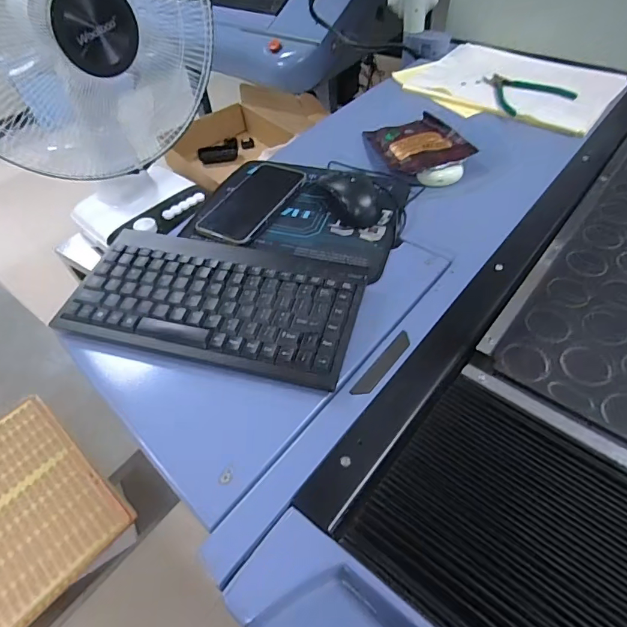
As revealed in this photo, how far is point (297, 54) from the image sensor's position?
1.344 meters

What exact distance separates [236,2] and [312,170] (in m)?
1.358

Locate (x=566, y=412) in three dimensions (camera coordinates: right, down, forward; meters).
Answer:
(0.212, 0.083, 0.356)

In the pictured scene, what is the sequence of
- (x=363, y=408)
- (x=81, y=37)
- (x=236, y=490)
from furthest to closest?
1. (x=81, y=37)
2. (x=363, y=408)
3. (x=236, y=490)

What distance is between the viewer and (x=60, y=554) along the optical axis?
1.791 feet

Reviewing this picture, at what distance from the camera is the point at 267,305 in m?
0.425

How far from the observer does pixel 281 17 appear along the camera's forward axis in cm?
132.9

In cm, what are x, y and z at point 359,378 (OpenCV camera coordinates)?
(4.2, 5.9, 38.8)

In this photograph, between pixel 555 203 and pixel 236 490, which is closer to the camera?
pixel 236 490

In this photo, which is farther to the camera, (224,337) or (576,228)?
(576,228)

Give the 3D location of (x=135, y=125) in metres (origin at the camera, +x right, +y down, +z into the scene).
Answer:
(-0.359, -0.378, 0.883)

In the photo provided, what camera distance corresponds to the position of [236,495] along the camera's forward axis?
13.00 inches

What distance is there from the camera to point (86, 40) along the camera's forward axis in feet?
2.176

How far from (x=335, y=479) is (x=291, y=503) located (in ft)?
0.125

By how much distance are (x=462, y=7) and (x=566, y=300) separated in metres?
0.702

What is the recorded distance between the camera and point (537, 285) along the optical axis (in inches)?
17.72

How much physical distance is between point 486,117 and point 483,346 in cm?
45.6

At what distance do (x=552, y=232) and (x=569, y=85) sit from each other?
0.383 m

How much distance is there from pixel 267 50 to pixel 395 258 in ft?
3.848

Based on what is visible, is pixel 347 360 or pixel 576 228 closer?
pixel 347 360

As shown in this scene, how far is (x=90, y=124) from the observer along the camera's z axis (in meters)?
0.847

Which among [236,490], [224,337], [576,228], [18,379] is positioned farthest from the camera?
[18,379]

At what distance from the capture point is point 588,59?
29.99 inches
